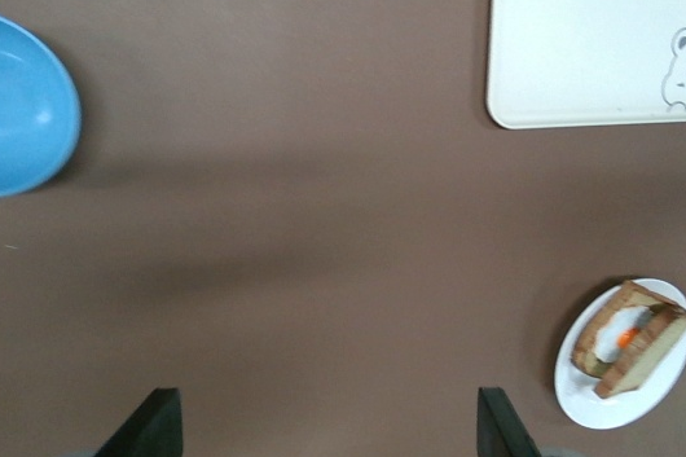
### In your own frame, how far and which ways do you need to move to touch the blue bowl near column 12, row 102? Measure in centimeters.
Left: 26.8 cm, then up: 12.6 cm, then forward: 24.2 cm

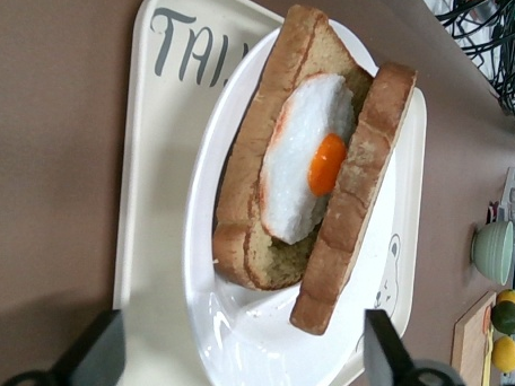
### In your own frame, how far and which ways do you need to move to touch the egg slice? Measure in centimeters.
Right: 2.6 cm, then up: 5.8 cm, then forward: 5.4 cm

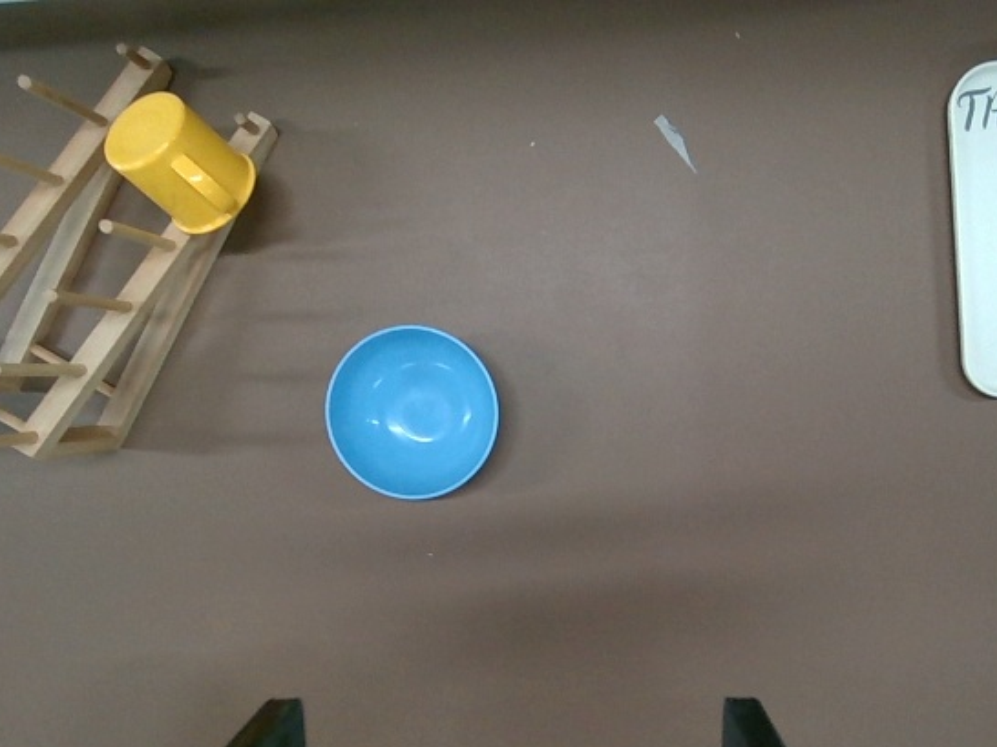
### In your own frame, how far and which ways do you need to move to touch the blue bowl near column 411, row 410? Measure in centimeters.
Left: 11.4 cm, then up: 5.5 cm, then forward: 42.8 cm

